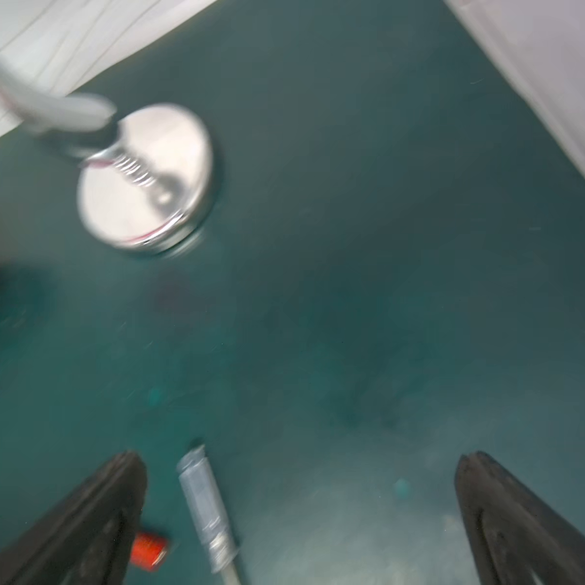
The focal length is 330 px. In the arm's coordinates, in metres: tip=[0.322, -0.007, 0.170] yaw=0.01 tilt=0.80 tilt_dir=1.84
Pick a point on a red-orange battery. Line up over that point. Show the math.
Red-orange battery: at (148, 553)
Where the gripper would land: (351, 428)
Error right in the image: about -0.161 m
Error up in the image: about -0.088 m
Image right, in the arm's axes = (cos(yaw), sin(yaw)) = (cos(0.01), sin(0.01)) = (1.000, 0.010)
Image up, in the arm's axes = (-sin(yaw), cos(yaw)) = (-0.010, 1.000)
Move = error right * image right + error up * image up = -0.161 * (1.000, 0.010) + (-0.088) * (-0.010, 1.000) = (-0.160, -0.090) m
Goal = tip + move = (0.322, -0.007) + (-0.160, -0.090) = (0.162, -0.097) m
Length of the move = sqrt((-0.160)^2 + (-0.090)^2) = 0.184 m
Lined up already (within 0.02 m)? 0.184 >= 0.02, so no
